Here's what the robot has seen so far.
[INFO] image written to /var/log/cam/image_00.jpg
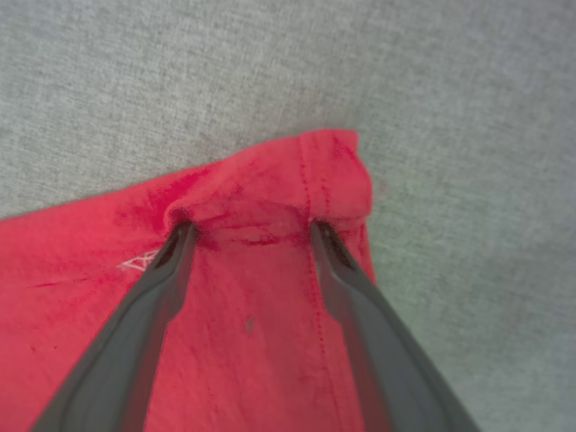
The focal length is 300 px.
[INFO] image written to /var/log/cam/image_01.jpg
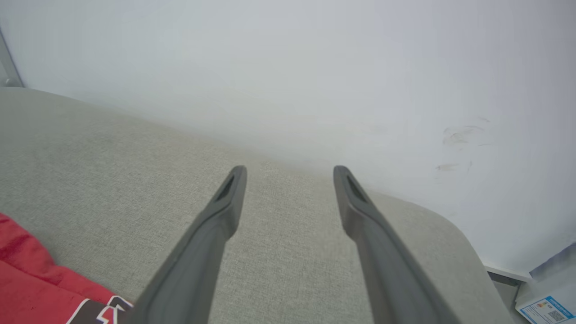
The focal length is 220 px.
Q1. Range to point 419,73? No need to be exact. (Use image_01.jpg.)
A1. 47 cm.

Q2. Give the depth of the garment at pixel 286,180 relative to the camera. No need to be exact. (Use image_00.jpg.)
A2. 10 cm.

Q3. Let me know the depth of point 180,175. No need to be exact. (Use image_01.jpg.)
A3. 35 cm.

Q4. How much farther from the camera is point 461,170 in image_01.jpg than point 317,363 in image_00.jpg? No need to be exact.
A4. 45 cm.

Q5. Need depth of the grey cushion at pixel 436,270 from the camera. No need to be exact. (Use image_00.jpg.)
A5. 11 cm.

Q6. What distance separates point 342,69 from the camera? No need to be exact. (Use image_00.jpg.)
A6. 9 cm.

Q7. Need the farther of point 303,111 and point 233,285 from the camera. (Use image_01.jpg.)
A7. Point 303,111.

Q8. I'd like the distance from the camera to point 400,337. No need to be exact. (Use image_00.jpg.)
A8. 7 cm.

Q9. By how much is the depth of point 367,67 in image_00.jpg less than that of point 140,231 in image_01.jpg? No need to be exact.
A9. 16 cm.

